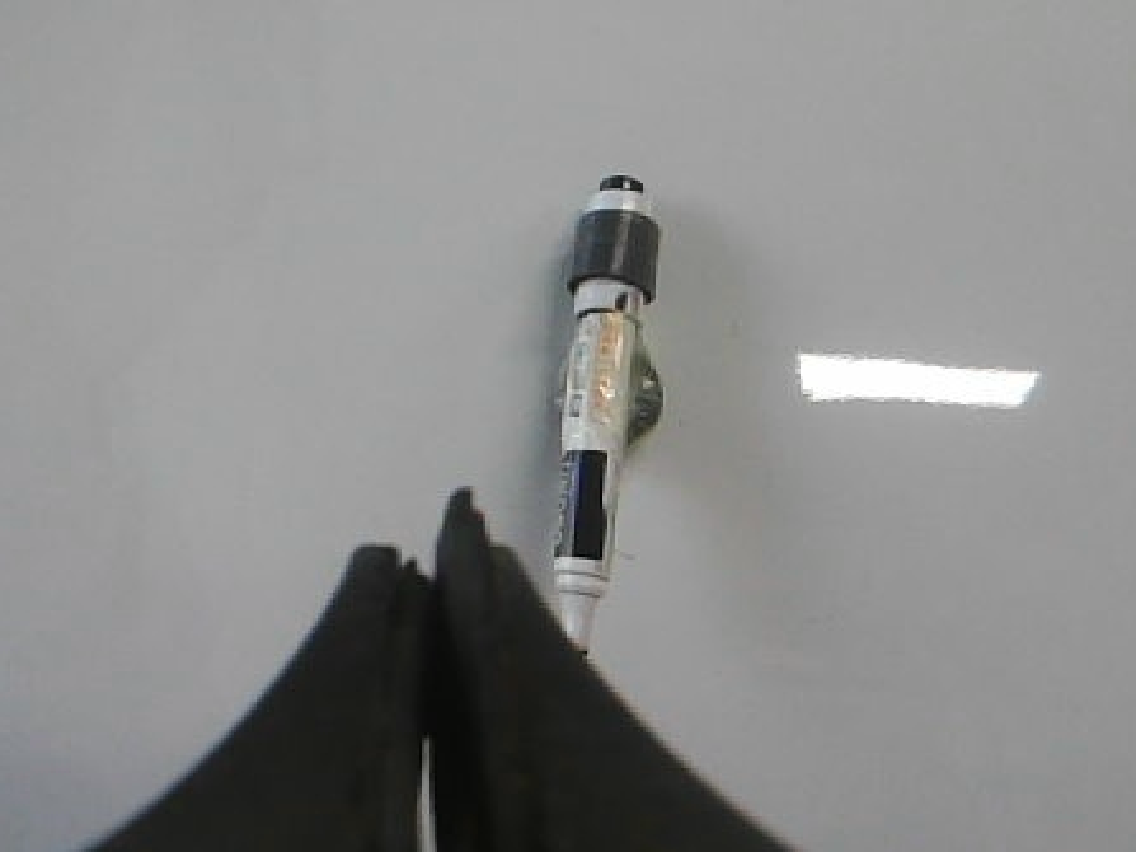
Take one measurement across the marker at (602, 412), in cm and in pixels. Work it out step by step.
Real span: about 2.2 cm
Edges: (562, 409), (638, 415)
Span in pixels = sqrt((638 - 562)^2 + (415 - 409)^2) = 76 px
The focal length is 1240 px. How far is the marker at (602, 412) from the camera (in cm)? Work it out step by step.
Distance from the camera = focal length * real span / span in pixels = 1240 * 2.2 / 76 = 35.9 cm
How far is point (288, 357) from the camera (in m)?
0.37
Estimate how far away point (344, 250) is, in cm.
36.8
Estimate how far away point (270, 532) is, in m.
0.36
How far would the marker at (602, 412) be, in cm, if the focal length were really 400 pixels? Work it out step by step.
Distance from the camera = focal length * real span / span in pixels = 400 * 2.2 / 76 = 11.6 cm
